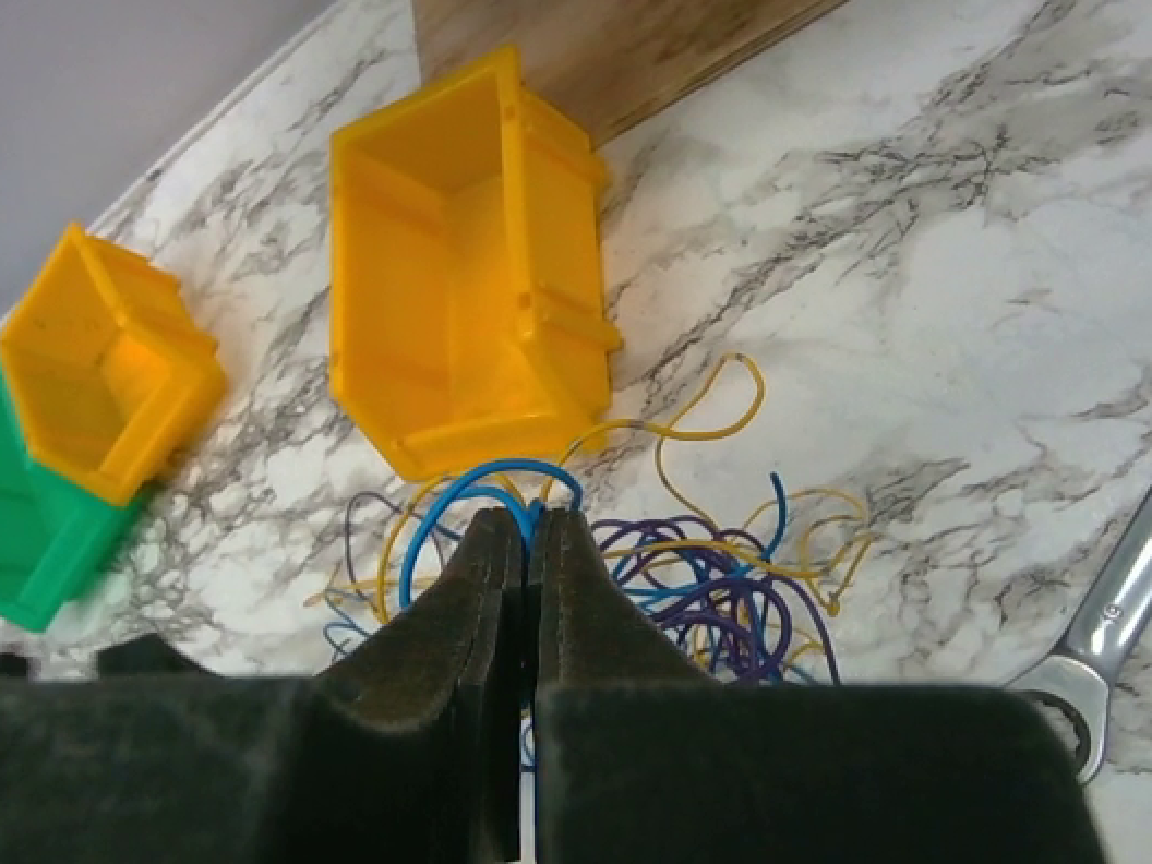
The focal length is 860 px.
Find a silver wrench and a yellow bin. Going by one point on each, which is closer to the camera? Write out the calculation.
Silver wrench: at (1072, 681), depth ≈ 27.5 cm
Yellow bin: at (474, 339), depth ≈ 46.7 cm
Compare the depths: 27.5 < 46.7
Answer: silver wrench
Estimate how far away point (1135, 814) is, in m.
0.266
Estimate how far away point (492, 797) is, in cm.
7.7
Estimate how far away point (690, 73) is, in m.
0.424
